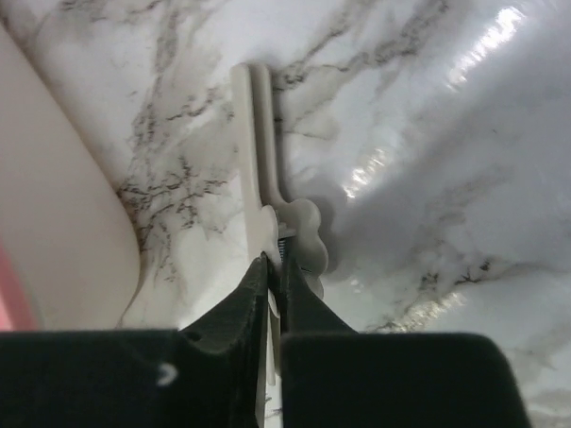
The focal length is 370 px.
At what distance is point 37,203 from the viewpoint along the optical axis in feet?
0.526

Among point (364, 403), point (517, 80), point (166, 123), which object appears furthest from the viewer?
point (166, 123)

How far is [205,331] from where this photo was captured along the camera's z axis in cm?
7.9

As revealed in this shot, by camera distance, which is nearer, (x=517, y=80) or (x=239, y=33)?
(x=517, y=80)

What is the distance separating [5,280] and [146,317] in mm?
114

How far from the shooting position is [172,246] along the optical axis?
20.9cm

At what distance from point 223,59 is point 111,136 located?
88 mm

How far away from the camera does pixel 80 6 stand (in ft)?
0.629

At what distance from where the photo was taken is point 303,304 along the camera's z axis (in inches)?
3.77

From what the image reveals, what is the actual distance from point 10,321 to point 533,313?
0.617 feet

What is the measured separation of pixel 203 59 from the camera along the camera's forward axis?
0.542 ft

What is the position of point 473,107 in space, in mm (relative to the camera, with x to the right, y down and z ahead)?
(62, -35, 120)

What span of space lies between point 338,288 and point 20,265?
0.127 meters

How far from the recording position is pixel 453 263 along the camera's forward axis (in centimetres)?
13.7

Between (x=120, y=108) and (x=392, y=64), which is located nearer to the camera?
(x=392, y=64)

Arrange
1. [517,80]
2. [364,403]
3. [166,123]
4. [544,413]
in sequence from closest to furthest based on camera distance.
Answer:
[364,403] < [517,80] < [544,413] < [166,123]

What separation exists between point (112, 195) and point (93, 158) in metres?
0.029

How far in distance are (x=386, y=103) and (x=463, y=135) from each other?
0.029 m

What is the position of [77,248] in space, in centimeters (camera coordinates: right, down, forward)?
(-9.6, 1.6, 17.2)

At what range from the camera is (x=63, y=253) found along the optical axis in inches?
6.42

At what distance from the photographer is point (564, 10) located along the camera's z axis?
10.3 cm

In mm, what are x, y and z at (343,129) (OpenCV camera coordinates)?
(22, -32, 143)
